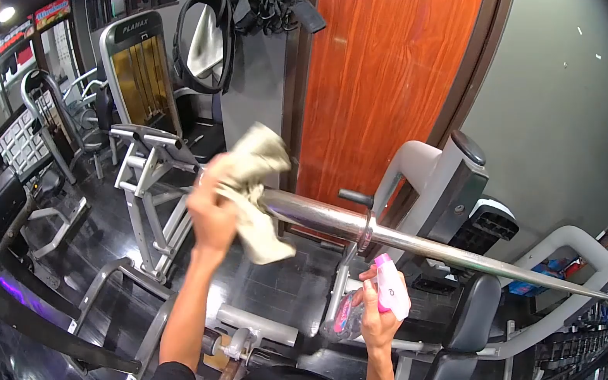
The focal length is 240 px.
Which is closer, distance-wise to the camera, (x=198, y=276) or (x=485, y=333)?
(x=198, y=276)

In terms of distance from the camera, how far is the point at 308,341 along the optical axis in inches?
48.19

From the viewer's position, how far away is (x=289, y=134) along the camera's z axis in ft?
3.496

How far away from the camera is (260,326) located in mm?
1185

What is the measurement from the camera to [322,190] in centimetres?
128.5

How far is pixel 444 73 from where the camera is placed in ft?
2.184

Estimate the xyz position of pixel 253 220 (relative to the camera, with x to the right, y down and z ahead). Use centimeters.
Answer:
(-7.5, 4.6, 35.1)

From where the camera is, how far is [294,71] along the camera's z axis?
33.05 inches

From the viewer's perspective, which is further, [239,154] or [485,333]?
[485,333]

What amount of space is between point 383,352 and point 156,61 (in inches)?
89.29

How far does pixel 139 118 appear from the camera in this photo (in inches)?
62.01

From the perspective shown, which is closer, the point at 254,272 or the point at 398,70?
the point at 398,70

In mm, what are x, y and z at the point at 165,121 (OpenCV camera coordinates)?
(-1291, -662, 1892)

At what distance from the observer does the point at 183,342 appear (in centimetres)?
29.2

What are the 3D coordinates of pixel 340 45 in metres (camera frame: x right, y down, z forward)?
(0.132, -0.522, 0.738)

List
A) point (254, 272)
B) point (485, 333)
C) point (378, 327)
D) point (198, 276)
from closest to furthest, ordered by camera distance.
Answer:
1. point (378, 327)
2. point (198, 276)
3. point (485, 333)
4. point (254, 272)

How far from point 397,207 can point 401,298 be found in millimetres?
1000

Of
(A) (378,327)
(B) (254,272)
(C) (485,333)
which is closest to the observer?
(A) (378,327)

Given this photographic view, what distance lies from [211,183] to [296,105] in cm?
78.2

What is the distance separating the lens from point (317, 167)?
1211 millimetres

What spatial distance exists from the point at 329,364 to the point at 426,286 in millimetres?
743

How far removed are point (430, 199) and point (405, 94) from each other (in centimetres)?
56.0

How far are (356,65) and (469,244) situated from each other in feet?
3.360
